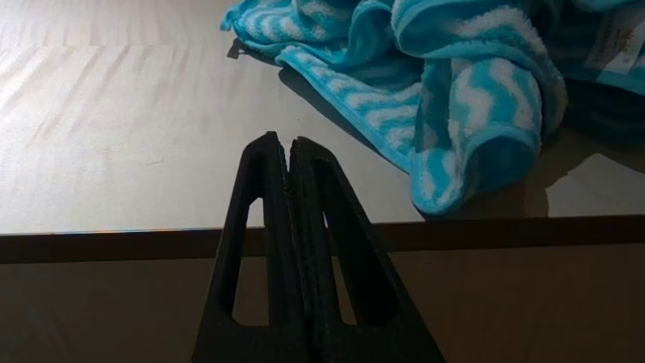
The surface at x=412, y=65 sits 14.7 inches from the camera.
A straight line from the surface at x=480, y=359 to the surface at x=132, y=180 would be 9.0 inches long.
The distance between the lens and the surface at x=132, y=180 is 11.0 inches.
